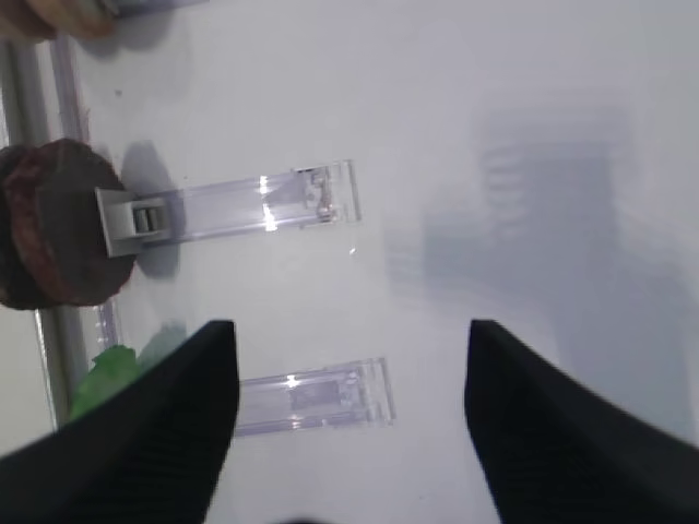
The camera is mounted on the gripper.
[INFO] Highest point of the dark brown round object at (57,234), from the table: 0.095 m.
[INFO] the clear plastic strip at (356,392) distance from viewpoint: 0.330 m.
